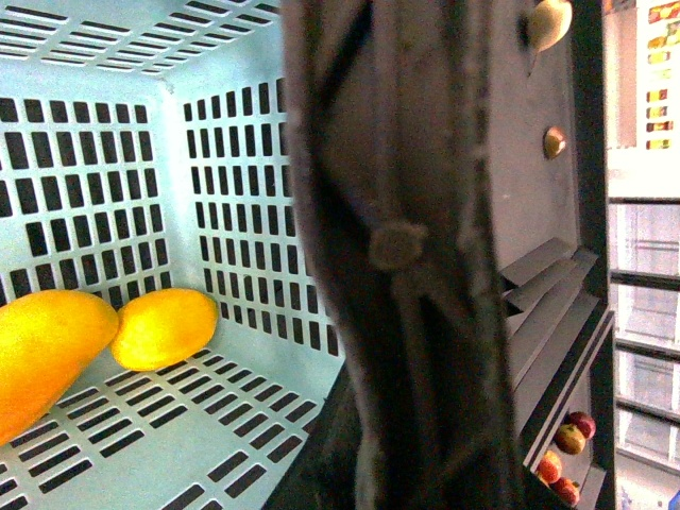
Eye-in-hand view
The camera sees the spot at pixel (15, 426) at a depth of 0.23 metres.
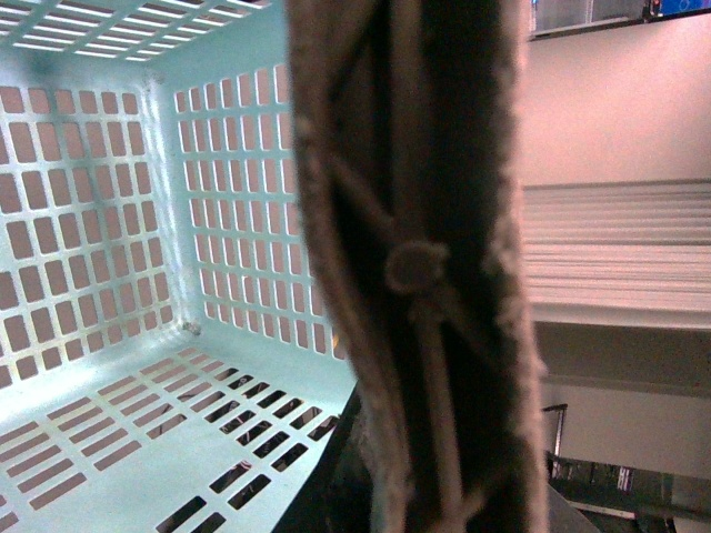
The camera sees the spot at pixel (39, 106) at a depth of 0.25 metres.
